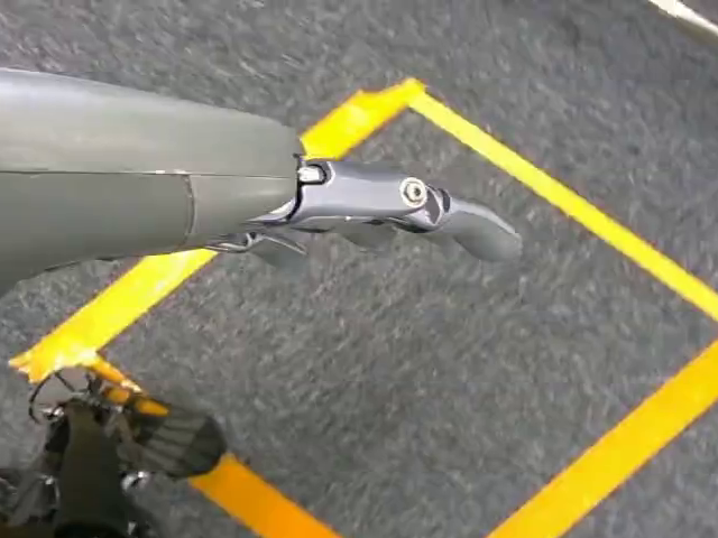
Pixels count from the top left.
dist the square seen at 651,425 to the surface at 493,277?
The straight-line distance between the square seen at 651,425 and the surface at 493,277 is 7.7 inches.
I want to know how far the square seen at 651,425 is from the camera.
The estimated depth of the square seen at 651,425 from the camera is 16.8 inches.
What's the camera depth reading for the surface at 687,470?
The distance between the lens and the surface at 687,470 is 16.9 inches.
